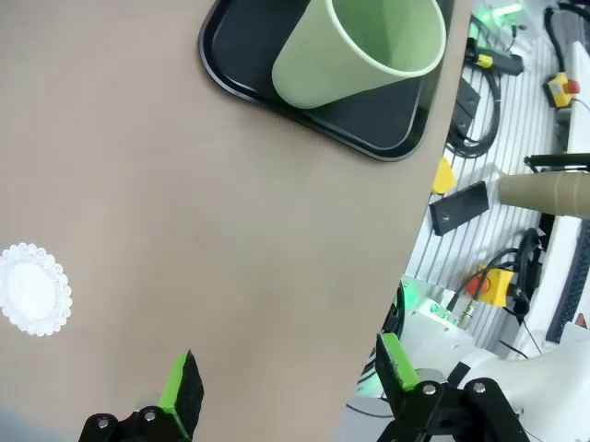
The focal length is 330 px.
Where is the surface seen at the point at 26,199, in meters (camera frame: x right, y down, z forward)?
(-0.240, -0.025, 0.235)

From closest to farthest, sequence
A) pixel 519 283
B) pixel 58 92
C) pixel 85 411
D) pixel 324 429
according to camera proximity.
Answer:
pixel 58 92
pixel 85 411
pixel 324 429
pixel 519 283

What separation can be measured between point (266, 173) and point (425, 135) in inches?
7.76

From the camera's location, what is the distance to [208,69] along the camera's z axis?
26.7 centimetres

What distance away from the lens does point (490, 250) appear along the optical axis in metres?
0.644

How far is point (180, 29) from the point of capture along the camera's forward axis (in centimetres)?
25.9

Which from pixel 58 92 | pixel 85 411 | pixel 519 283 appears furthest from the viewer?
pixel 519 283

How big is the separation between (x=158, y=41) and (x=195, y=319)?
266 mm

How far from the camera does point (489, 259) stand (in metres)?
0.648

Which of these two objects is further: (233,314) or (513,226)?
(513,226)

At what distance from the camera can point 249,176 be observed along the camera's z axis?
304 millimetres

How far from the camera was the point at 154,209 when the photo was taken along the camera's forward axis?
0.280 m

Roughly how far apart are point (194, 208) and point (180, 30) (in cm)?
16.8

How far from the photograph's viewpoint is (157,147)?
0.272 m

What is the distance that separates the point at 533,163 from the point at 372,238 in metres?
0.462

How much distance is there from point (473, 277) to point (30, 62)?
754 millimetres

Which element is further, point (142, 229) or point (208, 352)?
point (208, 352)

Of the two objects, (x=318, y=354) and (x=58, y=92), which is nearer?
(x=58, y=92)

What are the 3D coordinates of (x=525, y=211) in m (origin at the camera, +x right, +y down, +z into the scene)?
(0.561, -0.038, 0.662)

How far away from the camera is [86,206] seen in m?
0.258

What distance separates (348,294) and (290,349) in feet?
0.287

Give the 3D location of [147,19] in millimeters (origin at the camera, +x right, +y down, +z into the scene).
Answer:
(-132, -191, 246)

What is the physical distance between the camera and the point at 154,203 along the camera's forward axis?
0.916ft
